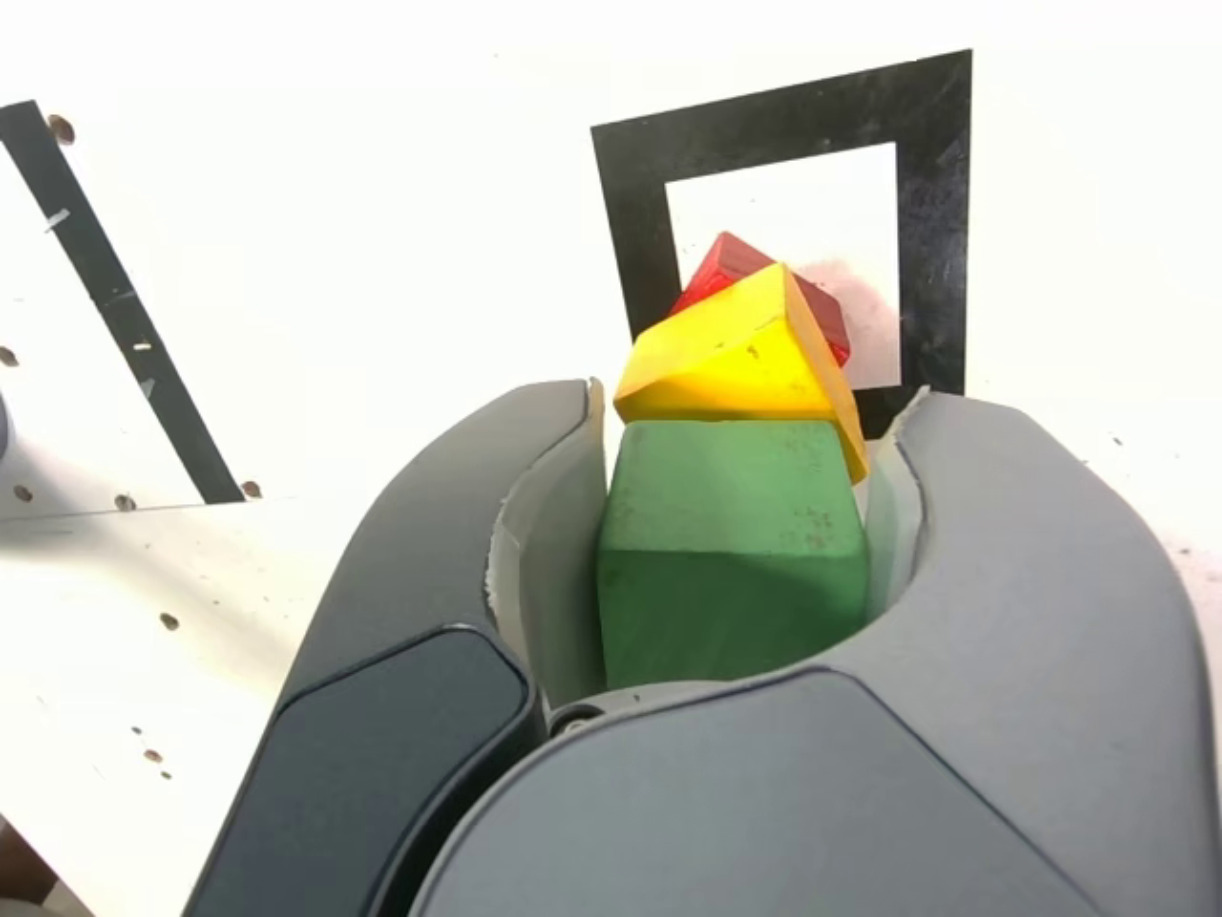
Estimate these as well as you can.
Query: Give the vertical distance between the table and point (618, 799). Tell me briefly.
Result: Relative to the table, the height of point (618, 799) is 0.185 m.
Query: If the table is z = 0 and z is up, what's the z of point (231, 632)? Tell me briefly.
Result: Point (231, 632) is 0.000 m above the table.
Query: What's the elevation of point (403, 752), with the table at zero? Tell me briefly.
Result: Point (403, 752) is 0.180 m above the table.
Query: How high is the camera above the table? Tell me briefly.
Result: The lens's height over the table is 0.218 m.
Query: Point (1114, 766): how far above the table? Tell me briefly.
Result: Point (1114, 766) is 0.178 m above the table.
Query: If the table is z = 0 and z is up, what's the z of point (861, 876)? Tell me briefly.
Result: Relative to the table, the height of point (861, 876) is 0.188 m.
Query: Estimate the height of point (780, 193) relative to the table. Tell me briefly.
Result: Point (780, 193) is 0.000 m above the table.
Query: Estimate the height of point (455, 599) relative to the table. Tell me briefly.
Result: Relative to the table, the height of point (455, 599) is 0.163 m.
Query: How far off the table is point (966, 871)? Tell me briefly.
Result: Point (966, 871) is 0.187 m above the table.
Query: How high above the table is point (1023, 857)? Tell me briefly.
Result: Relative to the table, the height of point (1023, 857) is 0.186 m.
